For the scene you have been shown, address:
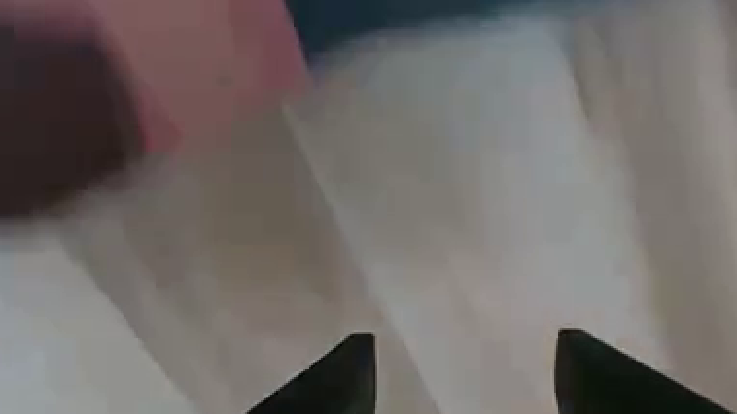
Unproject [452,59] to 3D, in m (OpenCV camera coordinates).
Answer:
(0.016, -0.027, 0.118)

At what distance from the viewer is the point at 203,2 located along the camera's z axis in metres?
0.107

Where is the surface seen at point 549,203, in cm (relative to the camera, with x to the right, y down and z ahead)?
(3.8, -0.1, 13.1)

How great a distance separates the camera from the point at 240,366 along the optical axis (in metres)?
0.130

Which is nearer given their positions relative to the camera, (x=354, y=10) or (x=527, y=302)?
(x=354, y=10)

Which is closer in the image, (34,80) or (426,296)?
(34,80)

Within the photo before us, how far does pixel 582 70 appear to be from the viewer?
12.3cm

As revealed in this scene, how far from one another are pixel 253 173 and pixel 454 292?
4.8cm

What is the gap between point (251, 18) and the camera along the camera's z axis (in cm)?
10.9

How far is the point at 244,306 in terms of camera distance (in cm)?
12.6

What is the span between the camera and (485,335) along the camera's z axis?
0.453 ft

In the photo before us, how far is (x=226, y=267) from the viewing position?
0.122m

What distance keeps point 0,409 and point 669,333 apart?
14.7 cm

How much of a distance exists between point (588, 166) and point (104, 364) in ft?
0.343

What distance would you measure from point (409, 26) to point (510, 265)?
0.054m

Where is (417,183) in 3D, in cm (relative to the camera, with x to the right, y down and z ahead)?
(1.0, -0.4, 12.4)

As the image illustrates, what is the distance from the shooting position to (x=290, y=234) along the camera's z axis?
0.403ft

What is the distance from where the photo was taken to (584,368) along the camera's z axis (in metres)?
0.088

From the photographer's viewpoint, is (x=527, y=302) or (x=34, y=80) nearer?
(x=34, y=80)

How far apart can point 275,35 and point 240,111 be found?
0.014 m

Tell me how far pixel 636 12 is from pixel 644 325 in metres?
0.072
